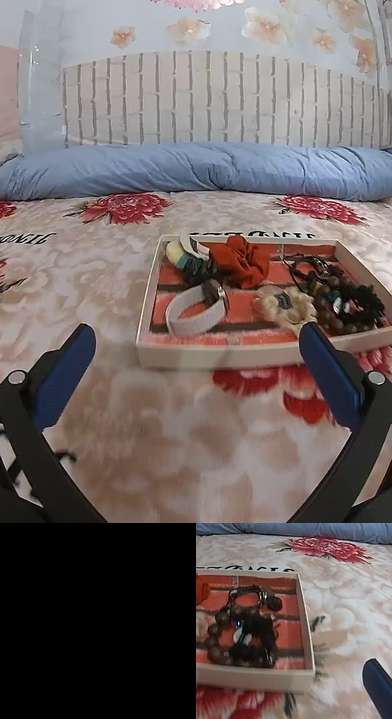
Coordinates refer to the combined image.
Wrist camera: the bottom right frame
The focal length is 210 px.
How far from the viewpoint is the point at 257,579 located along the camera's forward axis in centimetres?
39.0

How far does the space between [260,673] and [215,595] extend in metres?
0.214

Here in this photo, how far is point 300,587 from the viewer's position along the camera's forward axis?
344mm

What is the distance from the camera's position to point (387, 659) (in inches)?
10.05

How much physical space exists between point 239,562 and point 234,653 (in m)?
0.313

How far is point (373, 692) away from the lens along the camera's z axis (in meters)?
0.101

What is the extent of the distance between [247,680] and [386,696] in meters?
0.146

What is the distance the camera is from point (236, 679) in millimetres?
199

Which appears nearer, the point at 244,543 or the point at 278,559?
the point at 278,559

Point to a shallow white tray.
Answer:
(309, 621)

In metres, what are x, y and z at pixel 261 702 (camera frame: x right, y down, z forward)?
(-0.032, 0.085, 0.204)

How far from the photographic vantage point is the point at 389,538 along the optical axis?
73.4cm

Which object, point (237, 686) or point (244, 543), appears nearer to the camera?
point (237, 686)

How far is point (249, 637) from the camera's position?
0.243 metres

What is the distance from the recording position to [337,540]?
745mm

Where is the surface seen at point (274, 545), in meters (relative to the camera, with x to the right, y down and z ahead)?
(-0.059, -0.238, 0.629)

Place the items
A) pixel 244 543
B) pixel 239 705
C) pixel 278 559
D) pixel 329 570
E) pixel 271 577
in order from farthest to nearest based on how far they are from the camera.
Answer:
pixel 244 543
pixel 278 559
pixel 329 570
pixel 271 577
pixel 239 705

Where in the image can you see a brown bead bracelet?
(221, 638)

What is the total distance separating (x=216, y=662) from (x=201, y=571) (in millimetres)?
227
